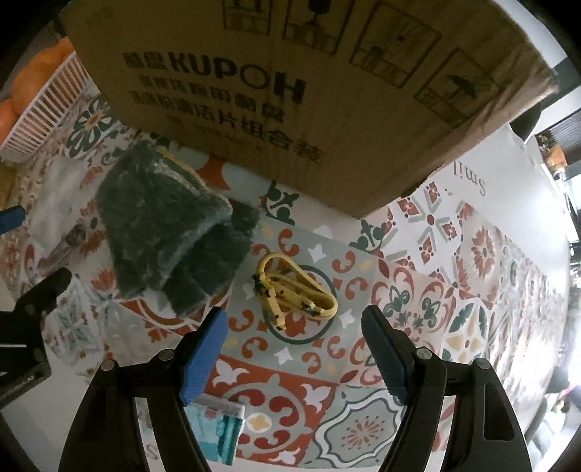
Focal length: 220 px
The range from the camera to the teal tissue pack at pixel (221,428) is 10.5cm.
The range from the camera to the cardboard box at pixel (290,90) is 6.7cm.
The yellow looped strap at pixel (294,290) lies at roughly 13.6cm from the camera.
